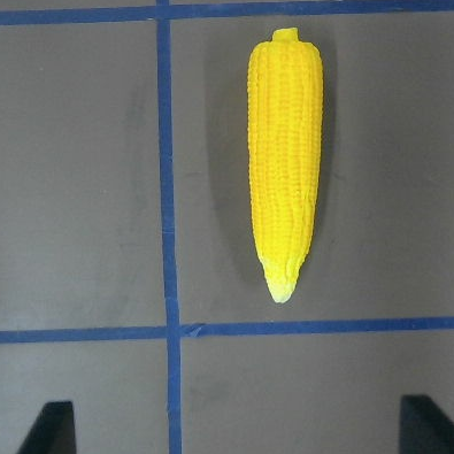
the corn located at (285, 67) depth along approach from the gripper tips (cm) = 20.7
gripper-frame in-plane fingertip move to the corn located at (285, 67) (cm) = right 4.6, then up 13.7
